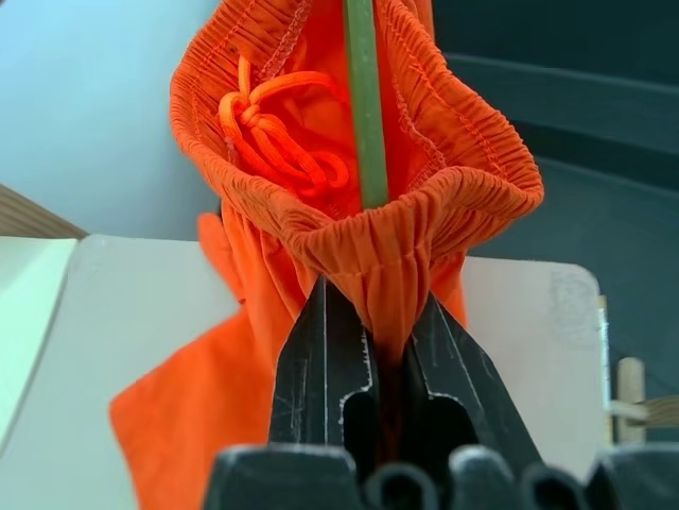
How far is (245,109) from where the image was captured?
0.115 meters

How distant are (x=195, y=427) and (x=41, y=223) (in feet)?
1.057

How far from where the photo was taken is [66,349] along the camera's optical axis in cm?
34.2

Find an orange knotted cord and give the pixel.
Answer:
[278, 133]

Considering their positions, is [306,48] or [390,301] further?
[306,48]

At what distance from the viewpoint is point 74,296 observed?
367mm

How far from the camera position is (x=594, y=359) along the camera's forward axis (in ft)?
0.795

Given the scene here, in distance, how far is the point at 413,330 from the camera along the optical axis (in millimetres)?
64

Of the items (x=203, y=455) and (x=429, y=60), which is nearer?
(x=429, y=60)

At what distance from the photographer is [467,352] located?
2.49 inches

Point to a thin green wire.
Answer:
(364, 106)

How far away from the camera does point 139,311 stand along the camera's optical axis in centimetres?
33.9

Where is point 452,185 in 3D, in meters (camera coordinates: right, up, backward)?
(0.018, 0.010, -0.063)

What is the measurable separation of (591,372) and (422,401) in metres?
0.232

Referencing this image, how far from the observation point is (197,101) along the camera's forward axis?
111mm

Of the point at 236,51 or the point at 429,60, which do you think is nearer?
the point at 429,60

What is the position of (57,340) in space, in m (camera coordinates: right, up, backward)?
(-0.232, -0.072, -0.349)

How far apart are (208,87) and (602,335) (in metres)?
0.254
